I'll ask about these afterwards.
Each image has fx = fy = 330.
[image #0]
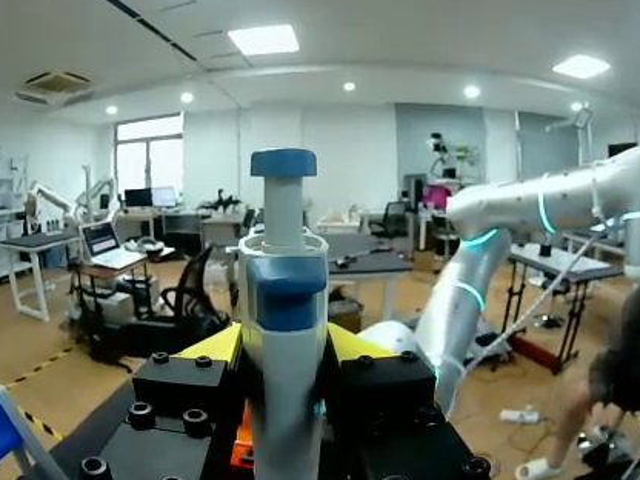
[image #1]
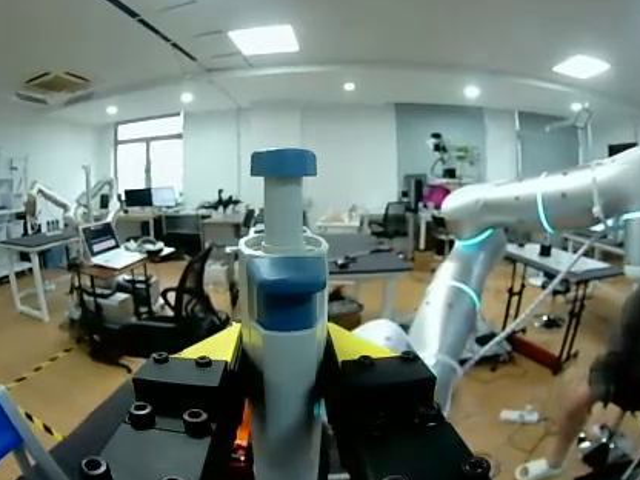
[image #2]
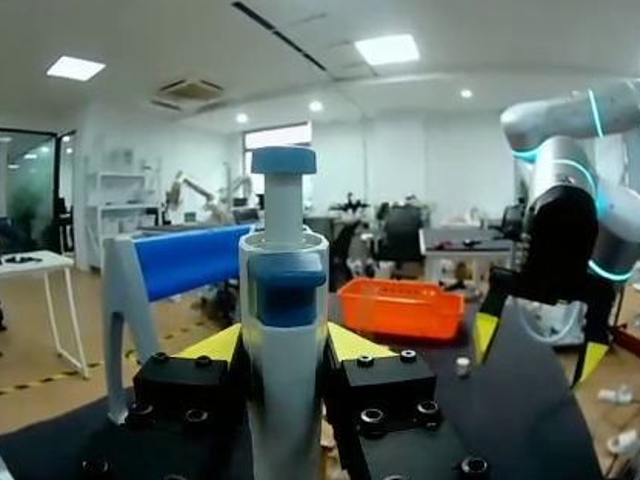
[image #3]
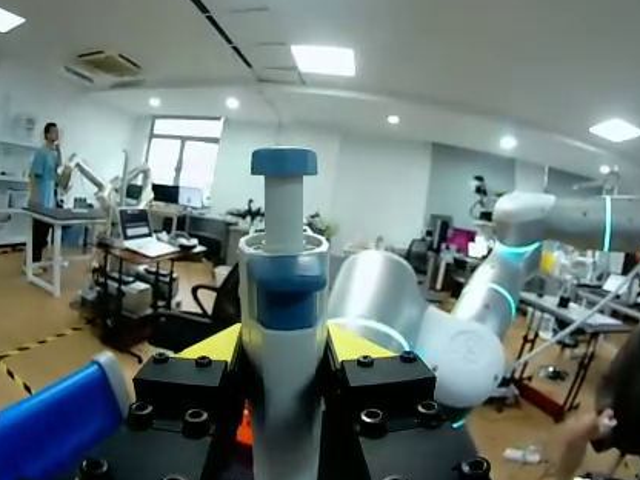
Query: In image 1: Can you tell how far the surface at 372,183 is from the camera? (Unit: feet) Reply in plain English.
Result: 16.9 feet, roughly.
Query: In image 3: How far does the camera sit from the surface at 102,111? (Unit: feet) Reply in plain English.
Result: Depth: 14.3 feet.
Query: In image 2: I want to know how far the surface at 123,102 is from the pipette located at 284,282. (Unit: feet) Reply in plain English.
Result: Estimated: 17.4 feet.
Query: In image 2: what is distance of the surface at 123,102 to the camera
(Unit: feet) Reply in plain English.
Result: That's 13.0 feet.
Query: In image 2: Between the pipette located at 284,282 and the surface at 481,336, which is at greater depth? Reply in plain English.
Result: The surface at 481,336 is further away.
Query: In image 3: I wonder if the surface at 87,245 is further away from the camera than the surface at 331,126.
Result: Nope
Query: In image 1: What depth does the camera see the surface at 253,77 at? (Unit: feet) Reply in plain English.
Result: Maybe 11.8 feet.
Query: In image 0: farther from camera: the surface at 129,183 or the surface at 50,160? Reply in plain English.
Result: My answer is the surface at 129,183.
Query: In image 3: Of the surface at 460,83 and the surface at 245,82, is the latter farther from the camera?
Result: Yep
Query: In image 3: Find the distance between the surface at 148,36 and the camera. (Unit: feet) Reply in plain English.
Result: 7.8 feet, roughly.
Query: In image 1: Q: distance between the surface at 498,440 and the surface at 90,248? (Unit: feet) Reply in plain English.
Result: Best guess: 8.7 feet.
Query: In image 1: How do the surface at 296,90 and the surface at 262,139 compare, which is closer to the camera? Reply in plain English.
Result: The closer one is the surface at 296,90.
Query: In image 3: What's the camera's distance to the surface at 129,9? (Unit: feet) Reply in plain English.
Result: The surface at 129,9 sits about 6.1 feet away.
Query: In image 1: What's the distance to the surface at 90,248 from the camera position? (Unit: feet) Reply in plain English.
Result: Close to 5.8 feet.
